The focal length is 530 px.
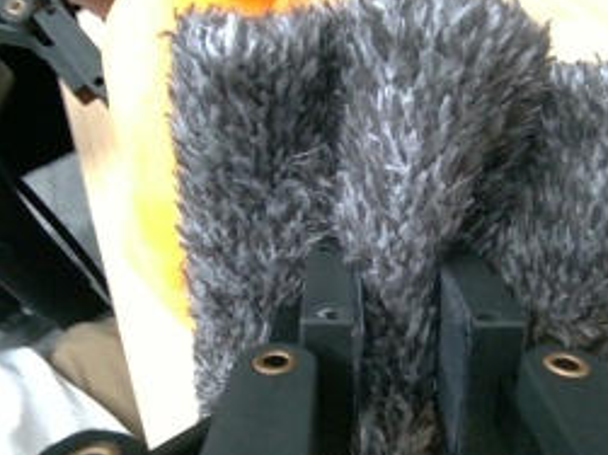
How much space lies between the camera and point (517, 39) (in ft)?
0.245

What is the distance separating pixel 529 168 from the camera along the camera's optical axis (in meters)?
0.085

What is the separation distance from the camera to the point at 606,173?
77 millimetres

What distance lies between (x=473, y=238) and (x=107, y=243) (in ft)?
0.803

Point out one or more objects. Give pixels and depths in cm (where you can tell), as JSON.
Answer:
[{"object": "orange plush", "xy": [144, 68]}, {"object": "grey fabric", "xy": [572, 168], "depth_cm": 8.0}]

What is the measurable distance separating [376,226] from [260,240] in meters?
0.021

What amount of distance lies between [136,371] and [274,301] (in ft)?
0.538

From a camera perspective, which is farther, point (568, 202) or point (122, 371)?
point (122, 371)

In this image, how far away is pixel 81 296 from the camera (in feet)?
1.777

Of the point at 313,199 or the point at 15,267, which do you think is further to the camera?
the point at 15,267

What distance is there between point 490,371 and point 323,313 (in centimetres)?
2.4

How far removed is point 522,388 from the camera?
0.065 metres

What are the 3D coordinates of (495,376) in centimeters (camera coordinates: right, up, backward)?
(2.6, -2.0, -7.0)

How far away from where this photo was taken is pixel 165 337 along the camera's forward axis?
23.7cm

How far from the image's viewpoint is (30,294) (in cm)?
51.9

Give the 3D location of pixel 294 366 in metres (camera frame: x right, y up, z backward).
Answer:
(-0.001, -0.017, -0.065)

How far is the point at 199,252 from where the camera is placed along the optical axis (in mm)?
92

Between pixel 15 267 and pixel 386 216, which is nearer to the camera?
pixel 386 216
